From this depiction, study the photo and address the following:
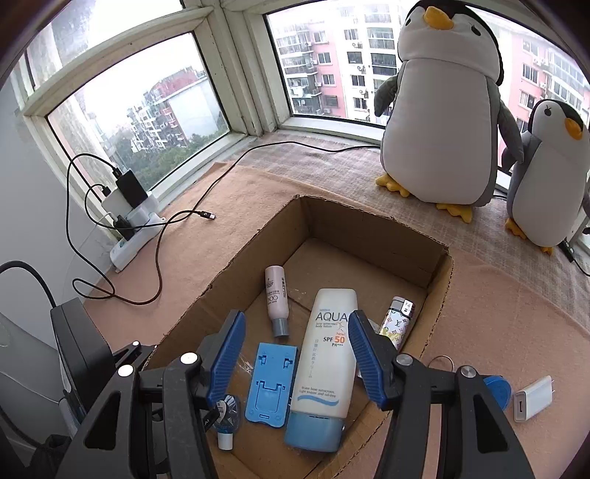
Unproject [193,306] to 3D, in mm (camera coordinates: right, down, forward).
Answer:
(-90, 44, 182)

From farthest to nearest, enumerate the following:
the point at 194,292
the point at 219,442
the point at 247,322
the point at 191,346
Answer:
the point at 194,292 → the point at 247,322 → the point at 191,346 → the point at 219,442

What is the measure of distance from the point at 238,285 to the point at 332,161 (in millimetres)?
282

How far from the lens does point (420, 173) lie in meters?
0.248

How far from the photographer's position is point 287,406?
0.531 feet

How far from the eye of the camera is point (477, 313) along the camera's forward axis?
0.581 ft

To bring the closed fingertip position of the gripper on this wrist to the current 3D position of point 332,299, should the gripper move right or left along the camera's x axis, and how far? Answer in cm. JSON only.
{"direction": "right", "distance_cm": 3.1}

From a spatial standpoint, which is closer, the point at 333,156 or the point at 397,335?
the point at 397,335

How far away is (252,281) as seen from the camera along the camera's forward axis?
230mm

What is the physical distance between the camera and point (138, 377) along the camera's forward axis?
6.1 cm

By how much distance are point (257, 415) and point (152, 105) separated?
21.90 inches

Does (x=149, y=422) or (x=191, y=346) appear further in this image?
(x=191, y=346)

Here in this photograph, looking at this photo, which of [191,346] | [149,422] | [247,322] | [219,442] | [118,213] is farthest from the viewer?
[118,213]

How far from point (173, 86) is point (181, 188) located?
0.804 feet

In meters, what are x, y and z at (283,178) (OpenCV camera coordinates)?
(-0.022, -0.128, 0.362)

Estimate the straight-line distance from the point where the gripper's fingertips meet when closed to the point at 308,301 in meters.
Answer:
0.097

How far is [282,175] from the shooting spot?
1.241 feet

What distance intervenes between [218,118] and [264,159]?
0.194 metres

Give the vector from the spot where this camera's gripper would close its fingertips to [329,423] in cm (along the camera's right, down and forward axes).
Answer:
(2.3, 8.5, 0.2)

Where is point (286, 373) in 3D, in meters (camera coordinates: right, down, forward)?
(-0.009, 0.102, 0.180)

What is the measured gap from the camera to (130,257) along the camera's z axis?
1.090 ft

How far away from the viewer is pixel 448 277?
0.146 m

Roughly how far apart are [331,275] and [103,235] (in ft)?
1.362

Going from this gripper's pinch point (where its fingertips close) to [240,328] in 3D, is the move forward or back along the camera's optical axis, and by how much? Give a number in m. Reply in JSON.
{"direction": "back", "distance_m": 0.025}

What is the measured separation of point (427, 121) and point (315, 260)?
0.708 feet

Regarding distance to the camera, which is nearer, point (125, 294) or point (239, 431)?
point (239, 431)

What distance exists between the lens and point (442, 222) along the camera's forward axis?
10.03 inches
